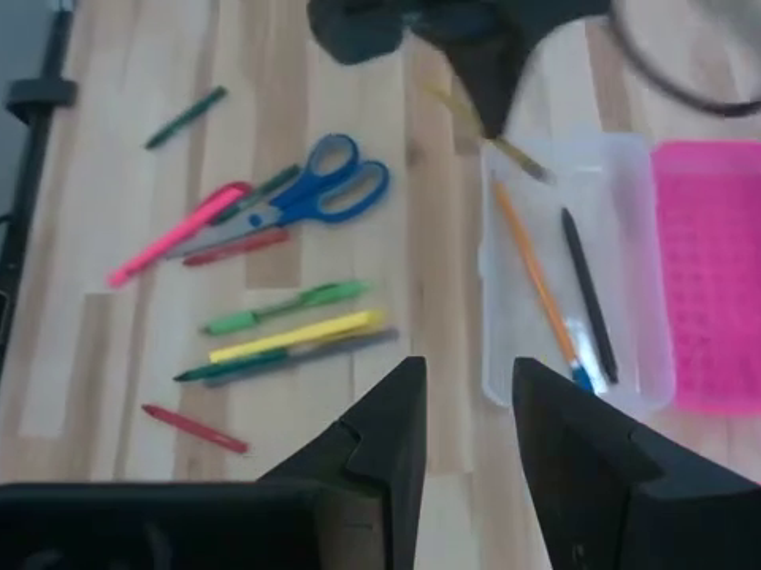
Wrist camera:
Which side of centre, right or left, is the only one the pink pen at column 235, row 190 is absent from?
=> right
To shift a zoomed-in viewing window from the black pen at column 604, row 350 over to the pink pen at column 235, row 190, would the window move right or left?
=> left
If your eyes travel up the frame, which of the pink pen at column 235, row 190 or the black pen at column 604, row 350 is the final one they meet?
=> the pink pen
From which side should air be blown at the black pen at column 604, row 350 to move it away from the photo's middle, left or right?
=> left
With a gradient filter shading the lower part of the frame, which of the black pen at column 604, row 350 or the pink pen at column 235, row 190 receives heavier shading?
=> the black pen
